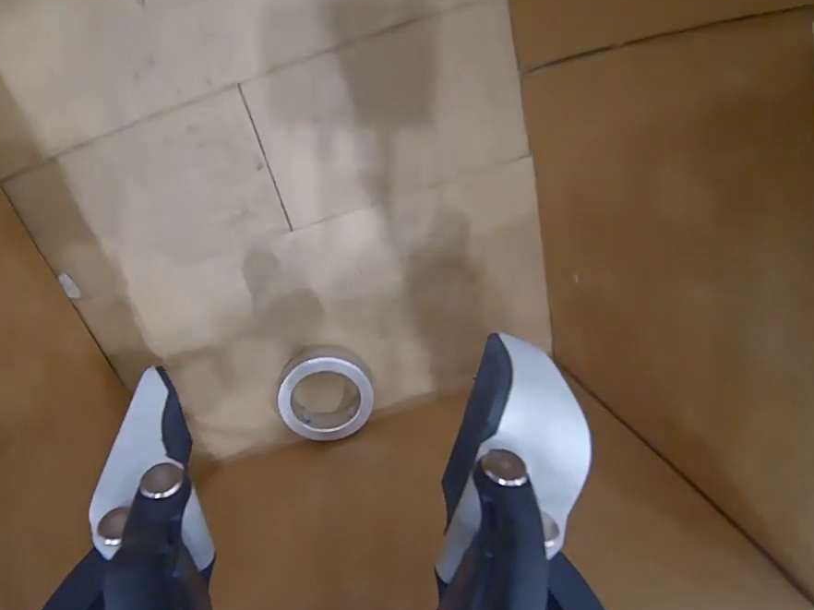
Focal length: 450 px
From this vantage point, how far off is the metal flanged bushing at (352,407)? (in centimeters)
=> 24.6 centimeters
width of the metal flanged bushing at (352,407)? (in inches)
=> 2.0 inches
